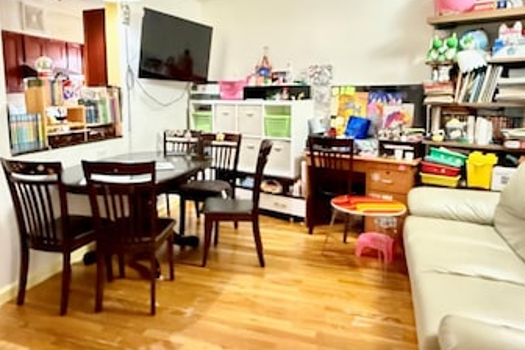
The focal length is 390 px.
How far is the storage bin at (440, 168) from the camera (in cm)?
307.2
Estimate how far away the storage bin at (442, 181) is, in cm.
308.0
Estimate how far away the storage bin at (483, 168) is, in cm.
291.6
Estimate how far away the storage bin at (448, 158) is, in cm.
306.0
